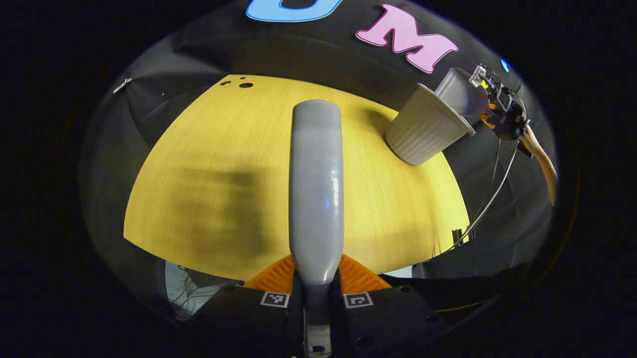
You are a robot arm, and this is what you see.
Measure how much further back the spot at pixel [420, 171] is relative to the spot at pixel [266, 234].
A: 40 inches B: 8 inches C: 18 inches D: 4 inches
B: 8 inches
Given the spot at pixel [336, 62] and the spot at pixel [247, 221], return the one closer to the camera.
A: the spot at pixel [336, 62] B: the spot at pixel [247, 221]
B: the spot at pixel [247, 221]
What depth does the camera see the spot at pixel [281, 250] at?
A: 9 inches B: 5 inches C: 2 inches D: 19 inches
A: 9 inches
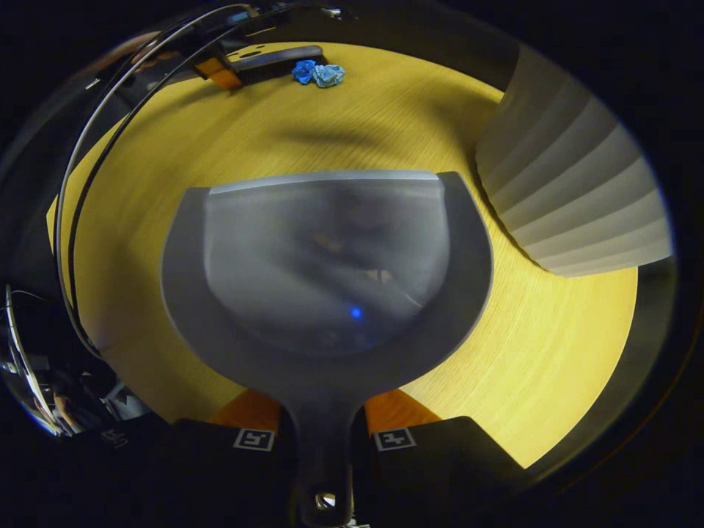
Measure how much further back the spot at pixel [467, 157] is relative to the spot at pixel [215, 387].
A: 2 inches B: 1 inch
A: 2 inches
What depth does the camera see the spot at pixel [509, 273] at?
A: 10 inches B: 2 inches C: 4 inches D: 6 inches
D: 6 inches
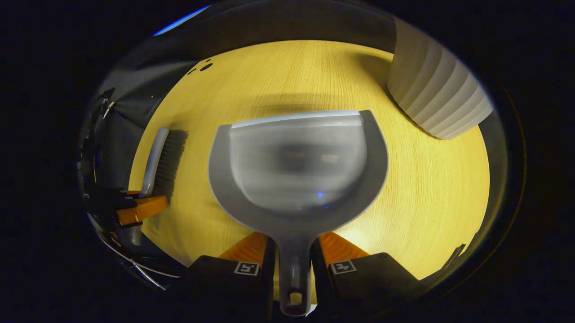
What depth does the camera see the spot at pixel [298, 178] at?
A: 3 inches B: 6 inches C: 1 inch
B: 6 inches
